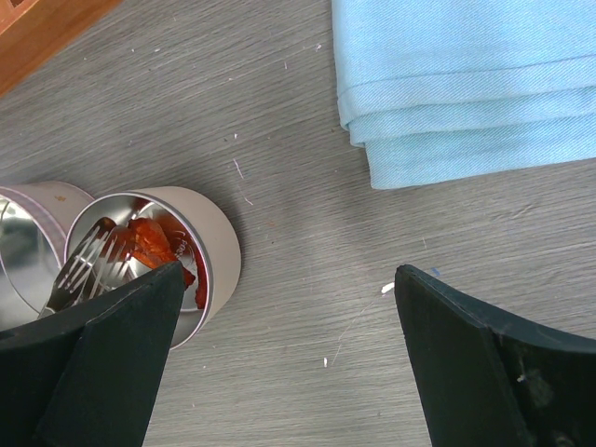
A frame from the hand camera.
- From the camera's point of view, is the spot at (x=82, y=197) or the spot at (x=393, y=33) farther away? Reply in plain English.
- The spot at (x=82, y=197) is more distant.
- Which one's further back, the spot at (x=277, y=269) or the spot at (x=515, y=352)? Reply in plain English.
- I think the spot at (x=277, y=269).
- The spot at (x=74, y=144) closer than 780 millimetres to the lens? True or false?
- true
